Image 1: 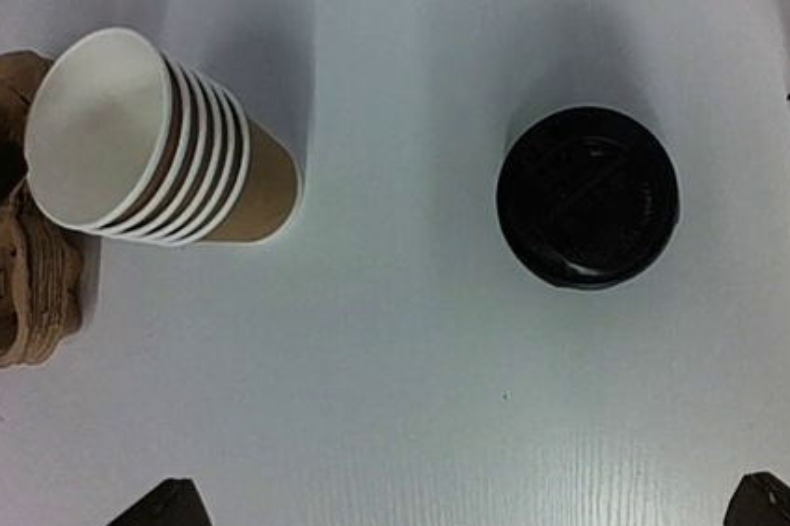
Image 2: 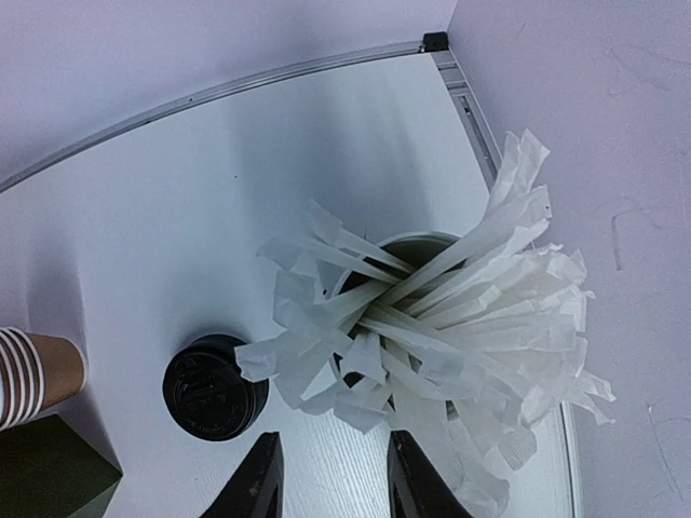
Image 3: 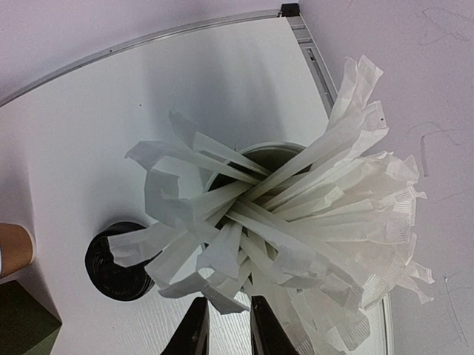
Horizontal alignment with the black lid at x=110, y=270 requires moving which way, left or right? Left.
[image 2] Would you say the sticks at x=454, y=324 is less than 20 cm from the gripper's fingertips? Yes.
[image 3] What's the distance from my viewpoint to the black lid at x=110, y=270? About 25.7 cm.
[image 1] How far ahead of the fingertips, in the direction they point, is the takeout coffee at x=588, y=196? About 20.9 cm.
